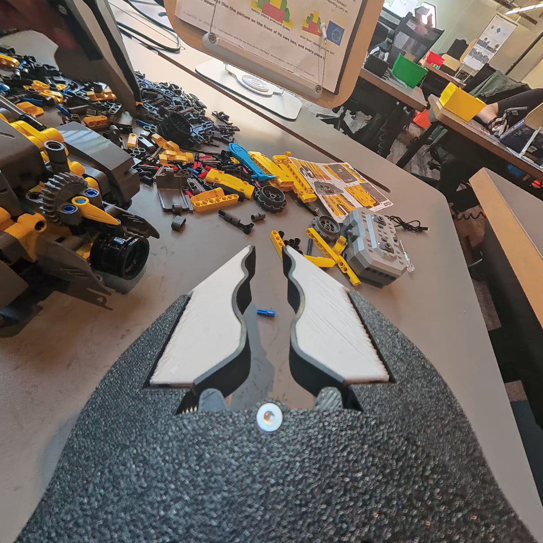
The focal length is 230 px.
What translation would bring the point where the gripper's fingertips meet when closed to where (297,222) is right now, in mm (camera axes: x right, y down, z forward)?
(33, -48, 135)

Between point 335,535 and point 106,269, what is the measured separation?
0.162m

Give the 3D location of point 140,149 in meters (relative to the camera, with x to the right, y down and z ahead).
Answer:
(-0.145, -0.135, 0.253)

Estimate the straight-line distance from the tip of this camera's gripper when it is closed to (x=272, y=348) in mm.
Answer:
81

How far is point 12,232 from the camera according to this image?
11.1 centimetres

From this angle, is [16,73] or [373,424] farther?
[16,73]

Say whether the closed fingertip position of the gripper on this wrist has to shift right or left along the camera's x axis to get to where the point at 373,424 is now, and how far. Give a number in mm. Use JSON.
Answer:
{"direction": "right", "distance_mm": 23}

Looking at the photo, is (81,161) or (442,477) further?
(81,161)

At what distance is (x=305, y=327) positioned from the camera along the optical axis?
0.080m

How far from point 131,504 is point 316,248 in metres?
0.254

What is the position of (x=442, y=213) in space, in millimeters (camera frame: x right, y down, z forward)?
(364, -123, 484)

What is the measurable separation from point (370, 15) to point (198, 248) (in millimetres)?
527

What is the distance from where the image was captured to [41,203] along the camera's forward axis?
0.367 feet

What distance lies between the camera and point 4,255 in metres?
0.111

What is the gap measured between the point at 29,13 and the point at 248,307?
0.341 meters

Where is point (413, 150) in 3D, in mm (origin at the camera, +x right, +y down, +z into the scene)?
(1028, -882, 1654)

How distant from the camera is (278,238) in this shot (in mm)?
250

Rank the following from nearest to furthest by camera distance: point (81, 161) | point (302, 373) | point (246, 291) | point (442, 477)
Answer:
point (442, 477), point (302, 373), point (246, 291), point (81, 161)

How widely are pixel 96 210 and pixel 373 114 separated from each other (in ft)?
7.686

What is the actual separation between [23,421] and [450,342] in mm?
357

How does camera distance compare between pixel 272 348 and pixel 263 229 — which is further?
pixel 263 229

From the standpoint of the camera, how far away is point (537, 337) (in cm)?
26.0

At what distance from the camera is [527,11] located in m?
3.893

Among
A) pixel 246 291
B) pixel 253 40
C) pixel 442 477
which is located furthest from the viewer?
pixel 253 40

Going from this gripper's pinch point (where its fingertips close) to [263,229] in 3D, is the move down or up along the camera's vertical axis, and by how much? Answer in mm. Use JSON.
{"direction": "up", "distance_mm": 34}

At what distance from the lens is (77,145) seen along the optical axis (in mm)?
150

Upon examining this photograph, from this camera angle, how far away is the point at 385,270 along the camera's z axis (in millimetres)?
246
